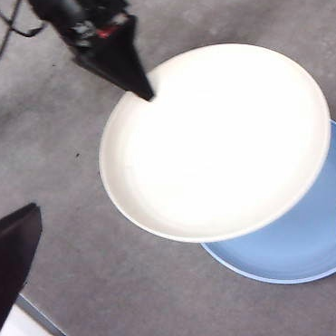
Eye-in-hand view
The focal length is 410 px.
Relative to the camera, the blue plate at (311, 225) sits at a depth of 16.2 inches.
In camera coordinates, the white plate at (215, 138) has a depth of 14.3 inches.
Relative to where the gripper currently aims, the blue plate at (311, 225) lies 4.8 inches right and 7.0 inches down.
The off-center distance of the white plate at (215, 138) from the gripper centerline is 0.9 inches right.
